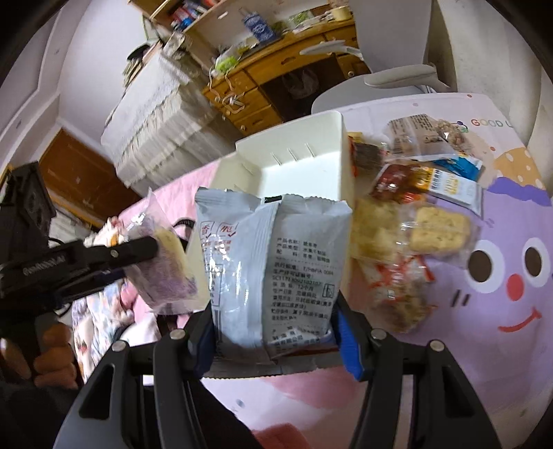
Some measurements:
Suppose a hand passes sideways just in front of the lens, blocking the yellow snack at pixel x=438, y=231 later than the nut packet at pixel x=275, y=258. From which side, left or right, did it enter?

left

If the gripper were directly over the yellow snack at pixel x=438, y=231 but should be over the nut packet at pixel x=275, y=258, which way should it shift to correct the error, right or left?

left

